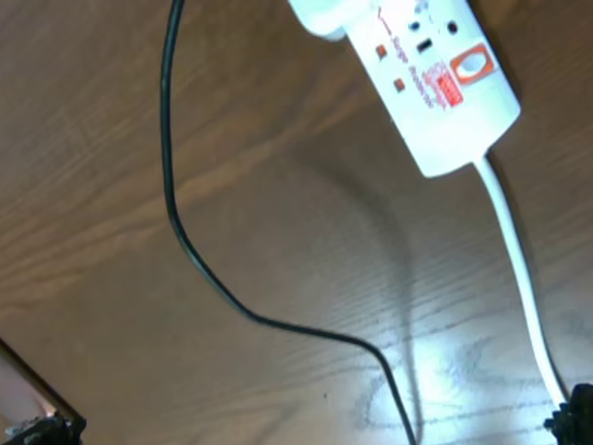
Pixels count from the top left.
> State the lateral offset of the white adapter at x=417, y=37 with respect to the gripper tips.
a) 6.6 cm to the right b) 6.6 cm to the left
a)
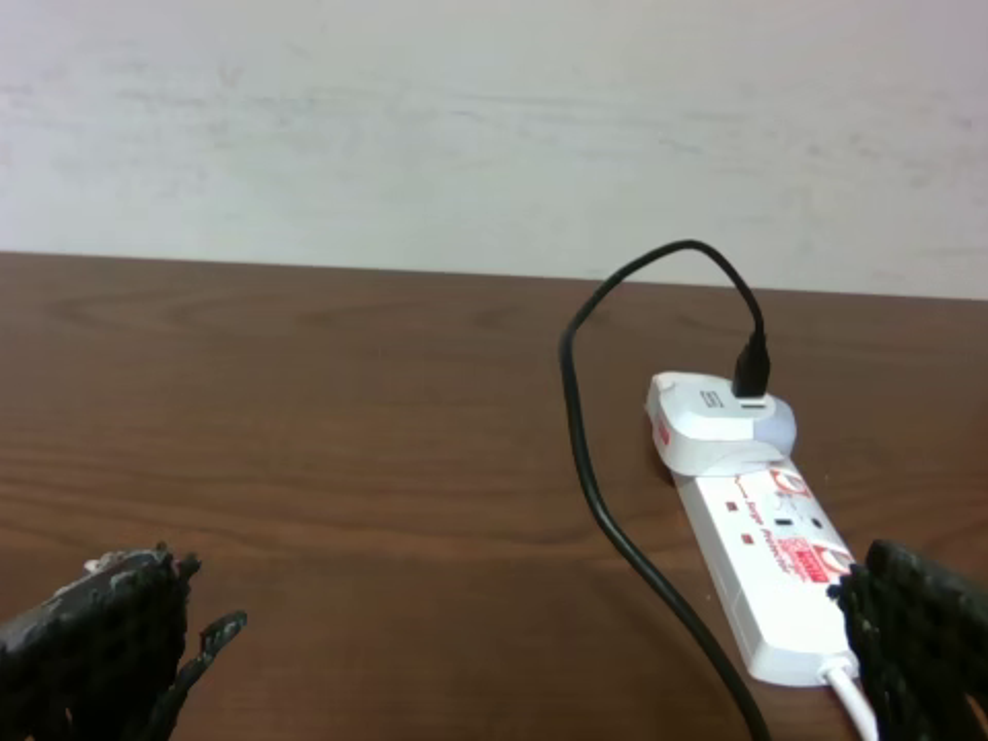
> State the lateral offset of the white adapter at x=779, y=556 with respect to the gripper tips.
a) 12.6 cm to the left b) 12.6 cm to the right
b)
